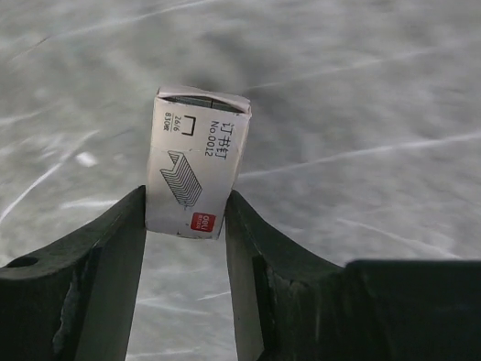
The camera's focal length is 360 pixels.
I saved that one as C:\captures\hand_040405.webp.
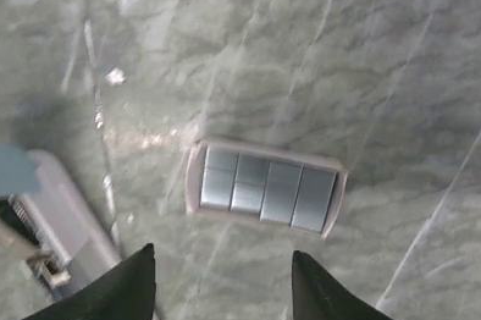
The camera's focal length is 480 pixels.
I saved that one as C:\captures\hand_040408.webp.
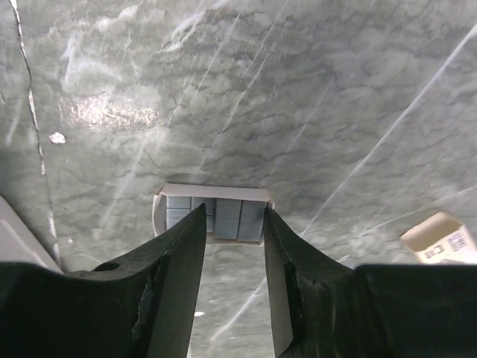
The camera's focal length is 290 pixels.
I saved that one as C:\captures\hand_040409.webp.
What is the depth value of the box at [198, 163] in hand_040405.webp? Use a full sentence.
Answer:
Along the camera's viewing axis, the box at [198, 163] in hand_040405.webp is 12.6 cm out.
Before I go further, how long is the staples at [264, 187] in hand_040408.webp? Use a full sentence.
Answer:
In the real world, the longest dimension of the staples at [264, 187] in hand_040408.webp is about 6.4 cm.
